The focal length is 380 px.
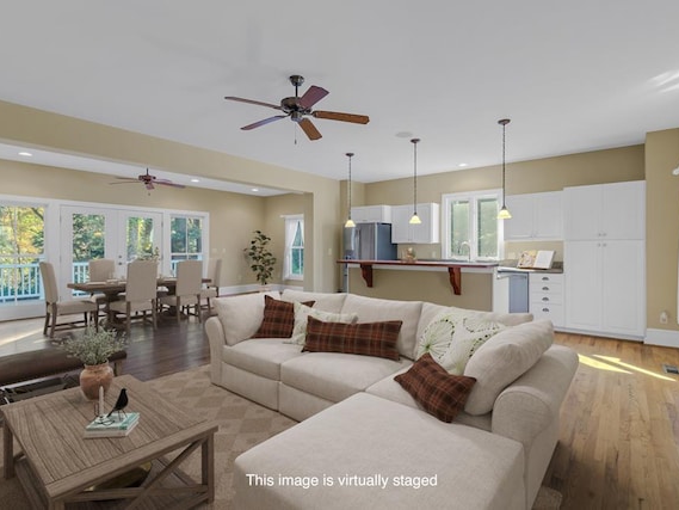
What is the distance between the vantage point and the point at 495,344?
72.4 inches

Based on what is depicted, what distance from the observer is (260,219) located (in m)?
10.5

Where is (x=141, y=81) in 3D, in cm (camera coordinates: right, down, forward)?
(-171, -149, 329)

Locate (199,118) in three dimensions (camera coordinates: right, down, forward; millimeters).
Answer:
(-1536, -1498, 4199)

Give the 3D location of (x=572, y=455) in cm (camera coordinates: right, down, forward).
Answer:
(137, 118, 224)

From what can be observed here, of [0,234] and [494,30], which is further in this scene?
[0,234]

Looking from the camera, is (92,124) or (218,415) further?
(92,124)

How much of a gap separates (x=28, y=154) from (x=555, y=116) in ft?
24.0

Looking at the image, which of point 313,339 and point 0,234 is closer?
point 313,339

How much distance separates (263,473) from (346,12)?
2.49 metres

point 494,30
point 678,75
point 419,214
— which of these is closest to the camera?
point 494,30

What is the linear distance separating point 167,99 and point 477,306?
149 inches

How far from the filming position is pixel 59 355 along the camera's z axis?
2844 mm

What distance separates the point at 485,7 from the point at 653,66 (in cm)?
178

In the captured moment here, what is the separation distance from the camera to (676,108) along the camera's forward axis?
3.88 metres

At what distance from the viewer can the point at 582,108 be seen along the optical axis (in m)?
3.86

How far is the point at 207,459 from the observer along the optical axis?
1820 mm

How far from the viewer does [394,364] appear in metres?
2.54

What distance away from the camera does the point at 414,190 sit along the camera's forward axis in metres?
7.35

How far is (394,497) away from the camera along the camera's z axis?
3.96 ft

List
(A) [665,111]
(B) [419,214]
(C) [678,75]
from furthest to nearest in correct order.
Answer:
(B) [419,214]
(A) [665,111]
(C) [678,75]

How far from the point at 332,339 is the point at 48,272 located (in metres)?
4.67

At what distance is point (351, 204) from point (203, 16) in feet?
18.3
